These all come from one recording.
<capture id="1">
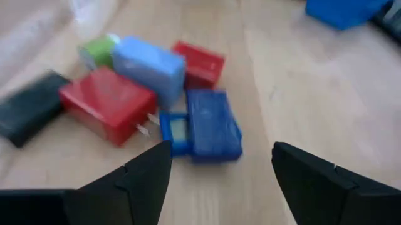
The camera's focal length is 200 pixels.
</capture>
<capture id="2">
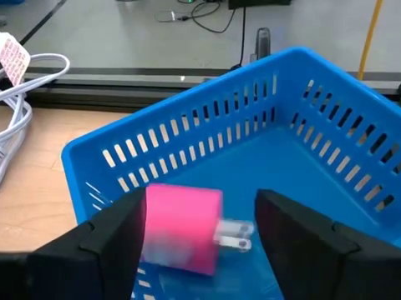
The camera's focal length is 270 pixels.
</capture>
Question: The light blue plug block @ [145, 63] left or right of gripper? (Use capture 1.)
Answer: left

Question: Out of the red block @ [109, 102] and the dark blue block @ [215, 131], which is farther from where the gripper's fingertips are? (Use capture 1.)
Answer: red block

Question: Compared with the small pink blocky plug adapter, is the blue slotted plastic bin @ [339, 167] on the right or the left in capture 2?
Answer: right

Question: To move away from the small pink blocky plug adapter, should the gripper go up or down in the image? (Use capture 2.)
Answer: up

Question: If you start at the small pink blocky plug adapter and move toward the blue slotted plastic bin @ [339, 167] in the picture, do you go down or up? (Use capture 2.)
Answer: up

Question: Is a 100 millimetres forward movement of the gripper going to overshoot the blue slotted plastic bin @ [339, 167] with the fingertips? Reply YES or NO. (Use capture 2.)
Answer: YES

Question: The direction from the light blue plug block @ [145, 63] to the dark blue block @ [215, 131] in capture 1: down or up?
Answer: down

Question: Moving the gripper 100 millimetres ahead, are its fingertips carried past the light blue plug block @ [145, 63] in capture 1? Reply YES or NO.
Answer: YES

